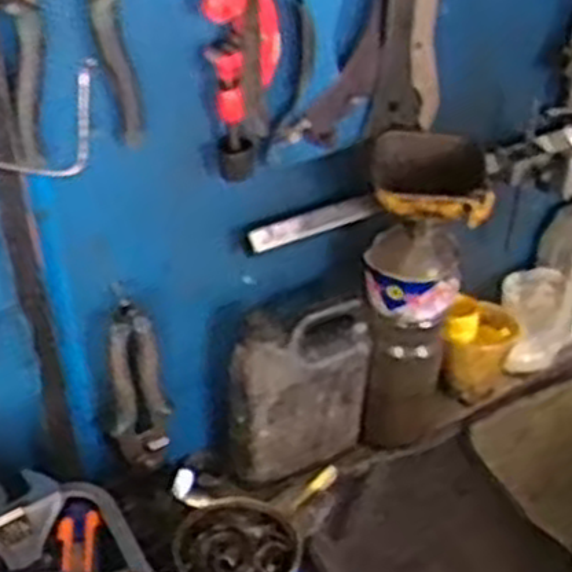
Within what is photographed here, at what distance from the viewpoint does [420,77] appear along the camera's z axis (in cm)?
88.4

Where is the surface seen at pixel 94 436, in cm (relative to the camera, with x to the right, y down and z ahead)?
(-16.5, 13.0, 86.7)

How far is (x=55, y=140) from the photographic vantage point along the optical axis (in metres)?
0.72

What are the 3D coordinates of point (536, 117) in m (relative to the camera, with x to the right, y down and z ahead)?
(0.235, -0.156, 0.979)

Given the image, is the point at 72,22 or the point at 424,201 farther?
the point at 424,201

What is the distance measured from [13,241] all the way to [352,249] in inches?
12.32

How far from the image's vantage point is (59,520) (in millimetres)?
789

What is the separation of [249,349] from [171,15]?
11.33 inches

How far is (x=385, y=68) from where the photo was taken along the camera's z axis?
2.764ft

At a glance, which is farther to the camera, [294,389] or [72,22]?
[294,389]

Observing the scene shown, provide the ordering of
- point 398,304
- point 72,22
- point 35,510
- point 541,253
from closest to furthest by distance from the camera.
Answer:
point 72,22
point 35,510
point 398,304
point 541,253

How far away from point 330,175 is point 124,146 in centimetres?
19.4

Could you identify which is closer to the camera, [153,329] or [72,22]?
[72,22]

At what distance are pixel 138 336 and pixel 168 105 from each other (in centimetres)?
18.7

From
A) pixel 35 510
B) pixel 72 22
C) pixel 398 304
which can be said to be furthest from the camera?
pixel 398 304

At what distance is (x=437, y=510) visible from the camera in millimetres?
939

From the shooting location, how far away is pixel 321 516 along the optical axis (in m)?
0.91

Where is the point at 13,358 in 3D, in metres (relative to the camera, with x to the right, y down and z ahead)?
(-0.209, 0.056, 0.775)

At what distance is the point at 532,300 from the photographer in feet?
3.57

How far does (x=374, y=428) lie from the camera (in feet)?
3.28

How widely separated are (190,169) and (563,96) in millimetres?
402

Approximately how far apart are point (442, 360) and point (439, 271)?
0.13 meters

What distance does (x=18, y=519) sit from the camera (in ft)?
2.52
